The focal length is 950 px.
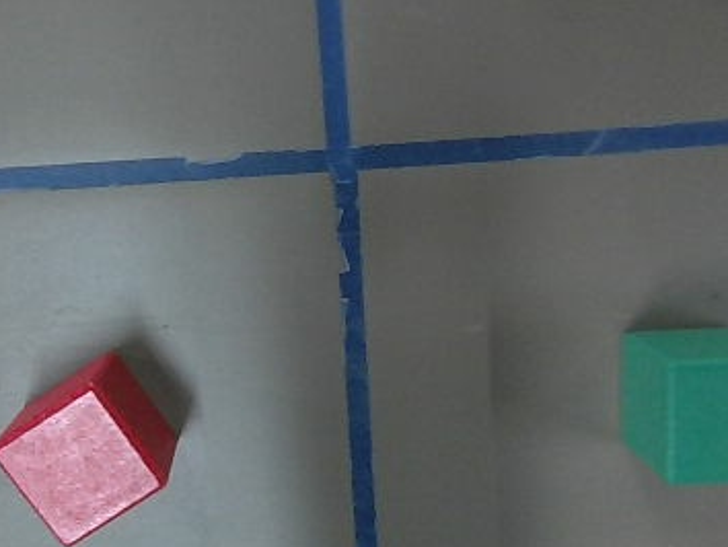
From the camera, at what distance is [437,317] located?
0.403 metres

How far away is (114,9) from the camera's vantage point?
370 mm

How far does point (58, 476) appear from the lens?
13.52 inches

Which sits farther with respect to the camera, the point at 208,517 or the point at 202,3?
the point at 208,517

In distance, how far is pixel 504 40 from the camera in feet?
1.274

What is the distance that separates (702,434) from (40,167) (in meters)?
0.277

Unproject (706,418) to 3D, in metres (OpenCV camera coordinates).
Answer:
(0.128, 0.055, 0.369)

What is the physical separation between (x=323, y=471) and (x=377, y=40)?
0.595ft

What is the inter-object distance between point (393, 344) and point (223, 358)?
0.072m

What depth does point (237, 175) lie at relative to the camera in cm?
38.6

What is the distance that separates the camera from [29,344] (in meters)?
0.388

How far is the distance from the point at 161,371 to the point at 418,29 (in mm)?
174

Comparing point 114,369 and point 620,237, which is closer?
point 114,369

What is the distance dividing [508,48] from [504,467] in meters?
0.176

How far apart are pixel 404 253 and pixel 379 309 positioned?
2.5 centimetres

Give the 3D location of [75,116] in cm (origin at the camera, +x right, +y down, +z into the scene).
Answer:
(-11.5, -6.3, 37.5)

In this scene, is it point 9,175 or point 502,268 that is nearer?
point 9,175

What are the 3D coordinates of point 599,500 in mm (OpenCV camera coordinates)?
(102, 99, 424)

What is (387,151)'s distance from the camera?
390 mm

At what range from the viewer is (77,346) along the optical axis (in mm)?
390

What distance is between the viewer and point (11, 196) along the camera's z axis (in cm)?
37.7
